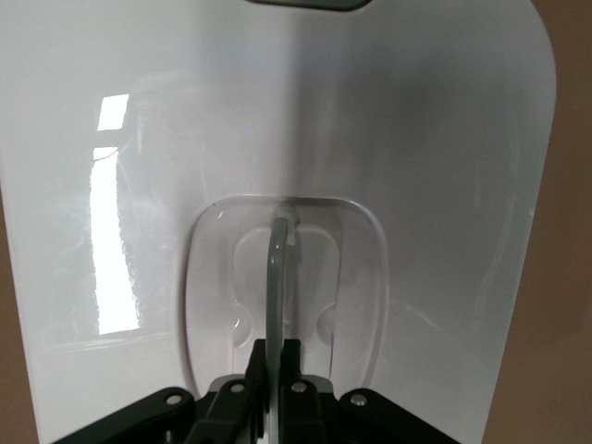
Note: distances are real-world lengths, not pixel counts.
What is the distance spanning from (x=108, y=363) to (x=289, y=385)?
143mm

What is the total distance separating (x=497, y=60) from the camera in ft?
0.612

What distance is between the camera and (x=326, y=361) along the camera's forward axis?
8.46 inches

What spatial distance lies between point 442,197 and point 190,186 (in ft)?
0.460

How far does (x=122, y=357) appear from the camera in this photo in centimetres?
20.9

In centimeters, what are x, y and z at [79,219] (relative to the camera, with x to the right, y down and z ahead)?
(-11.5, -0.3, 18.6)

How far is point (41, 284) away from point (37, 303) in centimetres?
1.2

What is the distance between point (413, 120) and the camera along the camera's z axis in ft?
0.619

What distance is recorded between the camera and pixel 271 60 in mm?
172

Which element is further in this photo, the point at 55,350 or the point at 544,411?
the point at 544,411

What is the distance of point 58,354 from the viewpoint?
0.205m

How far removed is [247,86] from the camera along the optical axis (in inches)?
6.90

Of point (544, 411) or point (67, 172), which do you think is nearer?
point (67, 172)

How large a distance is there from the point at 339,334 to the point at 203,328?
0.079 metres

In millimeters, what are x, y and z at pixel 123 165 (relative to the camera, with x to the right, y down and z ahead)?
(-89, -31, 182)

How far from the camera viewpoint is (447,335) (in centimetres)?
22.7

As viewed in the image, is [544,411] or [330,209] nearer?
[330,209]
